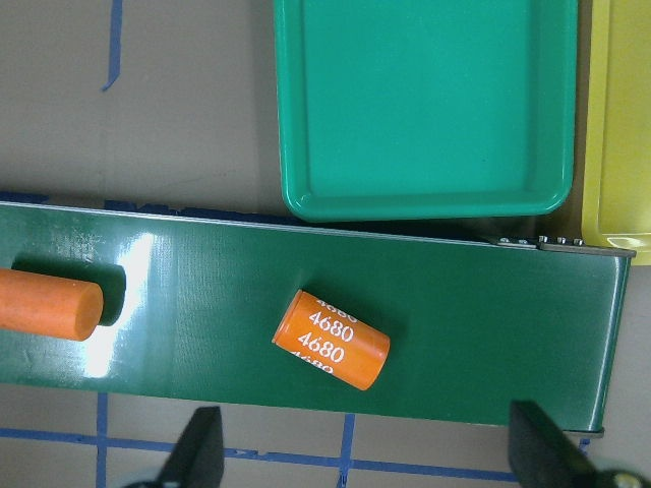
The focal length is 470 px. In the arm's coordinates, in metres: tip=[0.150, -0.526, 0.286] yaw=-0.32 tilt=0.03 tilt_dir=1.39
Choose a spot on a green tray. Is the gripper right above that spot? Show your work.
Green tray: at (423, 109)
Where the gripper would land: (344, 294)
Error right in the image: about 0.075 m
Error up in the image: about 0.155 m
Image right, in the arm's axes = (cos(yaw), sin(yaw)) = (cos(-0.32), sin(-0.32)) = (0.949, -0.315)
Image up, in the arm's axes = (-sin(yaw), cos(yaw)) = (0.315, 0.949)
Move = error right * image right + error up * image up = 0.075 * (0.949, -0.315) + 0.155 * (0.315, 0.949) = (0.120, 0.123) m
New position = tip + move = (0.150, -0.526) + (0.120, 0.123) = (0.270, -0.403) m
Length of the move = sqrt(0.120^2 + 0.123^2) = 0.172 m
Lined up (within 0.02 m)? 0.172 >= 0.02, so no
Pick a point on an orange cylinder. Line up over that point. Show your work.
Orange cylinder: at (315, 330)
Where the gripper would land: (344, 294)
Error right in the image: about -0.023 m
Error up in the image: about -0.023 m
Image right, in the arm's axes = (cos(yaw), sin(yaw)) = (cos(-0.32), sin(-0.32)) = (0.949, -0.315)
Image up, in the arm's axes = (-sin(yaw), cos(yaw)) = (0.315, 0.949)
Move = error right * image right + error up * image up = -0.023 * (0.949, -0.315) + (-0.023) * (0.315, 0.949) = (-0.029, -0.015) m
New position = tip + move = (0.150, -0.526) + (-0.029, -0.015) = (0.121, -0.541) m
Length of the move = sqrt((-0.029)^2 + (-0.015)^2) = 0.033 m
Lined up already (within 0.02 m)? 0.033 >= 0.02, so no
